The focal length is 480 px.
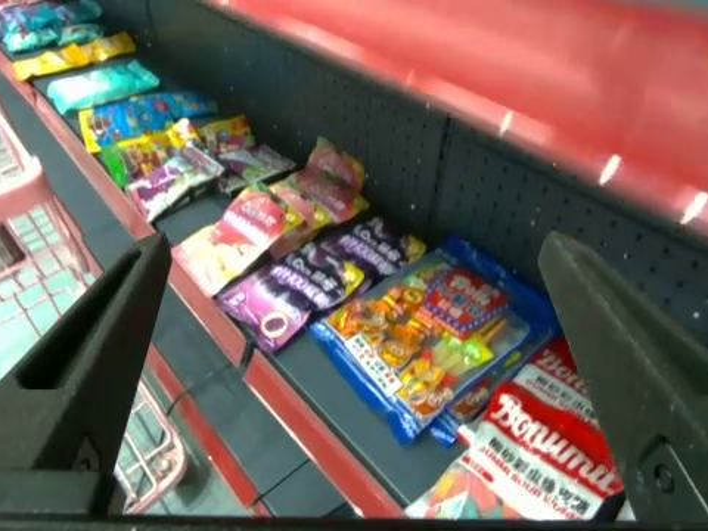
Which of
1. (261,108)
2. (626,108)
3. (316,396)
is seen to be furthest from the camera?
(261,108)

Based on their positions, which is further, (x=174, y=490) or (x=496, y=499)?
(x=174, y=490)

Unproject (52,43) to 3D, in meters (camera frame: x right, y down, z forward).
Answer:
(-0.749, -0.553, 1.152)

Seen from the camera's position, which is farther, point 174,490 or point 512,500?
point 174,490

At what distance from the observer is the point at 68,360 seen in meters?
0.084

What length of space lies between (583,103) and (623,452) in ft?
0.278

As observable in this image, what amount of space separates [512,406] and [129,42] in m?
1.205

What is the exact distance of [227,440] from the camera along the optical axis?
0.903m

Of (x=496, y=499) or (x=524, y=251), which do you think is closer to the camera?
(x=496, y=499)

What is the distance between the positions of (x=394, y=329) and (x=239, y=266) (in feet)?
0.728

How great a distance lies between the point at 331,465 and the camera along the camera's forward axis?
0.479 metres

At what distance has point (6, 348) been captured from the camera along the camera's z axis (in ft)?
3.642

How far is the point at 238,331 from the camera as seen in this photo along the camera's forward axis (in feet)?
1.828

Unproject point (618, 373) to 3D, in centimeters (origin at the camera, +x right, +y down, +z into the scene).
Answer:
(5.0, 2.1, 9.7)

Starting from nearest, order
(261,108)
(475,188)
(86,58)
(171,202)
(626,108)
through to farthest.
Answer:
(626,108), (475,188), (171,202), (261,108), (86,58)

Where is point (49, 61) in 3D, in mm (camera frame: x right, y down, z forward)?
(-706, -475, 1074)

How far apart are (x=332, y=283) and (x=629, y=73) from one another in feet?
1.602

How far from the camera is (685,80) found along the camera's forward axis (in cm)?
11.5

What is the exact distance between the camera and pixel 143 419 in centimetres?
94.8

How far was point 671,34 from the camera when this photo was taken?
0.115 m

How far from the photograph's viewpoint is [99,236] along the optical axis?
1.196 metres

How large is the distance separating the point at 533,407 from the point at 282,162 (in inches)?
21.83

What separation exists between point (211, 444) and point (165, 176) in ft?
1.627
